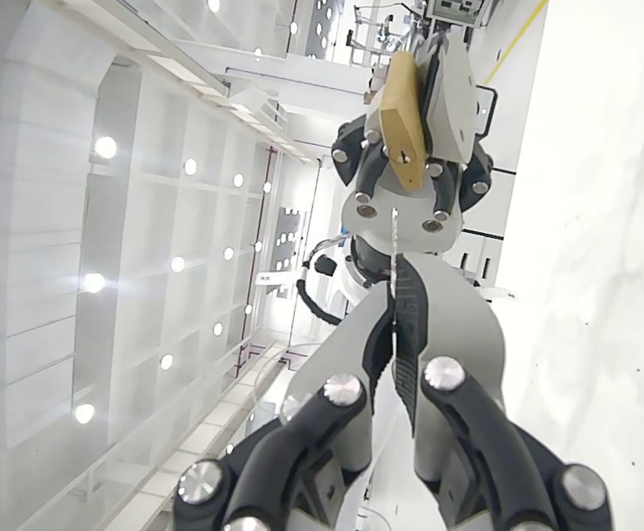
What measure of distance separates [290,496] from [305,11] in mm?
6981

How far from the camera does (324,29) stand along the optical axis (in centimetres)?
589.6

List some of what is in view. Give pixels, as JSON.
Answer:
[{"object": "key", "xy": [393, 246]}]

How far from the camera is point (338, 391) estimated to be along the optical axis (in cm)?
8.4

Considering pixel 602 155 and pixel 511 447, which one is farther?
pixel 602 155

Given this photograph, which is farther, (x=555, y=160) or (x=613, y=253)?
(x=555, y=160)

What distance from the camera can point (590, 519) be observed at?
0.056 meters

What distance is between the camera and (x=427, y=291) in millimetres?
106

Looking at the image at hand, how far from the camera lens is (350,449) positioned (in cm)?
8.4

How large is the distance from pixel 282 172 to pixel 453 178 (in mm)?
6295

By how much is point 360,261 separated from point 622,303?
0.203 meters

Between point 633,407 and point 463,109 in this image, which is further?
point 633,407

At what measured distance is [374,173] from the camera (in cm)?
20.2

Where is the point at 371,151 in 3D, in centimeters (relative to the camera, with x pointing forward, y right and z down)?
(19.9, 2.6, -5.9)

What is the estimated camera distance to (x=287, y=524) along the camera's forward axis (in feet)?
0.205

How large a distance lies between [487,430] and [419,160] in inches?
4.60

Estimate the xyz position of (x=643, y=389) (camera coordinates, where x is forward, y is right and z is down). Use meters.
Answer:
(0.232, 0.217, 0.083)

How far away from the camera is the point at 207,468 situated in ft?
0.244
